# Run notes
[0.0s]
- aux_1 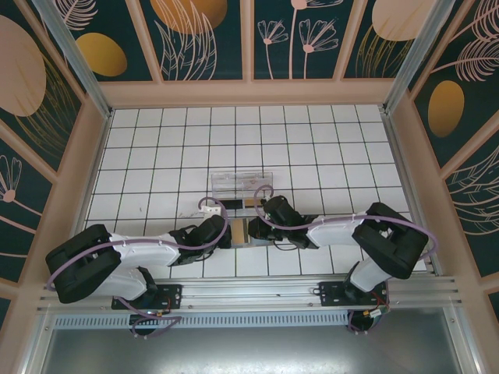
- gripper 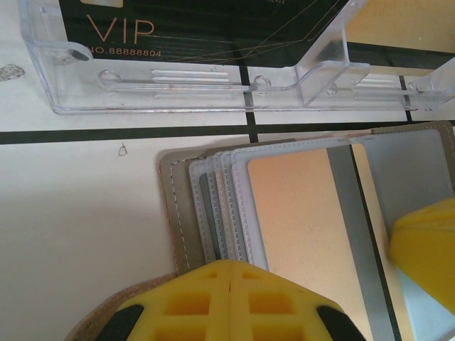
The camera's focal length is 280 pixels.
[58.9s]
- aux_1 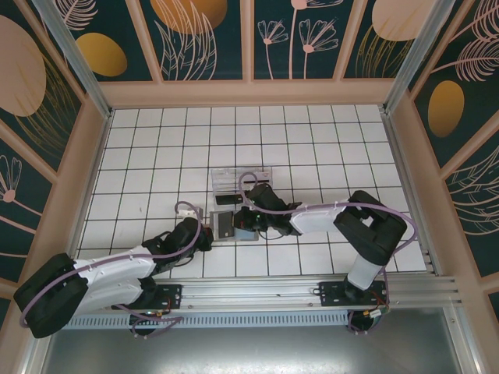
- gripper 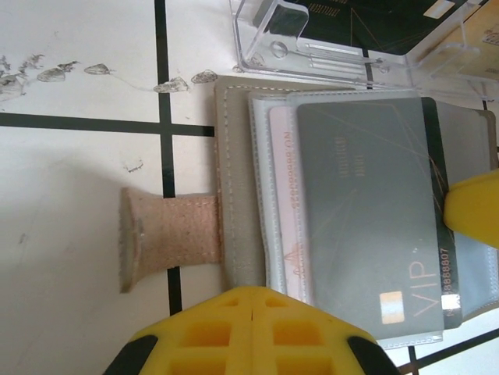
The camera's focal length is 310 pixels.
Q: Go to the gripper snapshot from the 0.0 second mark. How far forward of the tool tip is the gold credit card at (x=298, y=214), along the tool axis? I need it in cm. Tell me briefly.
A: Approximately 1.6 centimetres.
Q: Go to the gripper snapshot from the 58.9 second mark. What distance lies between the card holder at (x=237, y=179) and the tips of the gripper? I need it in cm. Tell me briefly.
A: 4.1 centimetres in a straight line.
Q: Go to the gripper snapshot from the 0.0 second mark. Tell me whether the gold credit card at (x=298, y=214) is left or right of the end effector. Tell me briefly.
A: right
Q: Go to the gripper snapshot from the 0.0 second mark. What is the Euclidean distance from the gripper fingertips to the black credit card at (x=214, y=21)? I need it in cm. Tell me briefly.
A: 8.4 centimetres in a straight line.
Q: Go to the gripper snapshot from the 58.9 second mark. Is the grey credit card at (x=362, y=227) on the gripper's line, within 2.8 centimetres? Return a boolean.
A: false
